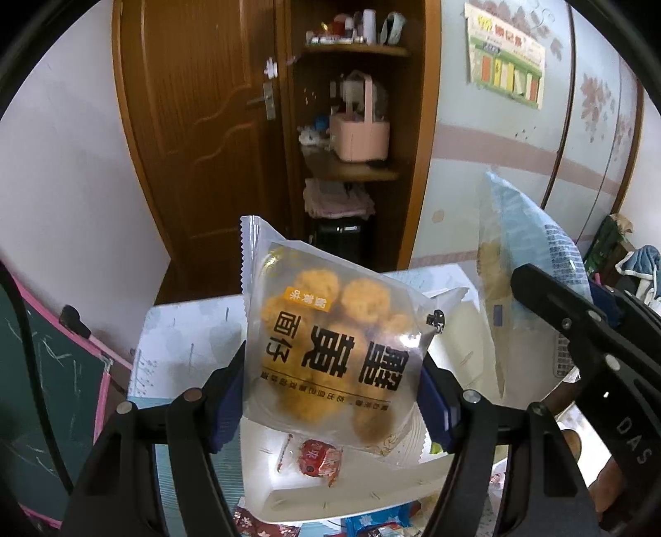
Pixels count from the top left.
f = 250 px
**Question:** I want to know how far the point at (296, 150) is from the point at (484, 247). (Unit: inches) Round it.
**Answer:** 49

**Question:** Say whether the point at (296, 150) is located less than 80 in from the camera that shot this.
**Answer:** Yes

**Question:** How much more remote from the camera is the point at (338, 243) than the point at (182, 370), in inches? Round it.
**Answer:** 31

**Question:** distance from the point at (342, 208) to the point at (302, 324), in inches? Round it.
**Answer:** 39

**Question:** how far away is the point at (342, 208) from the camera in this shot
(Unit: inches) Round it.
**Answer:** 41

**Question:** Please report the distance between the lens and the point at (484, 247). (Unit: inches) Round it.
**Answer:** 4

**Question:** Please estimate how far the point at (338, 243) lies from the point at (451, 224). (Unit: inches) Round it.
**Answer:** 20

